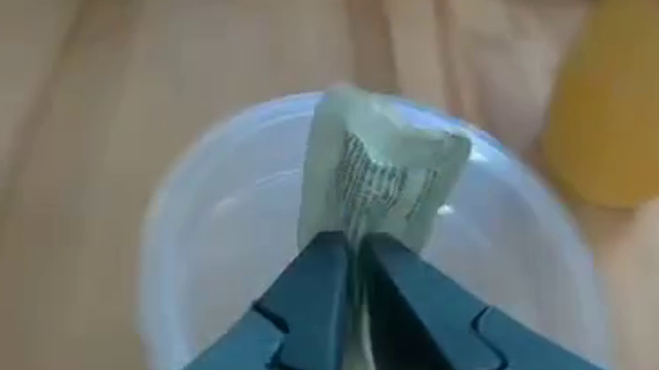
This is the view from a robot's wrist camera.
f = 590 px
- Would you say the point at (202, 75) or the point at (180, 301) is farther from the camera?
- the point at (202, 75)
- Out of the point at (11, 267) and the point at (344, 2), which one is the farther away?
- the point at (344, 2)
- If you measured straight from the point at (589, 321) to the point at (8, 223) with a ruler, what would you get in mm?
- 193 mm
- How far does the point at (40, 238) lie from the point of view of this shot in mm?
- 212 mm
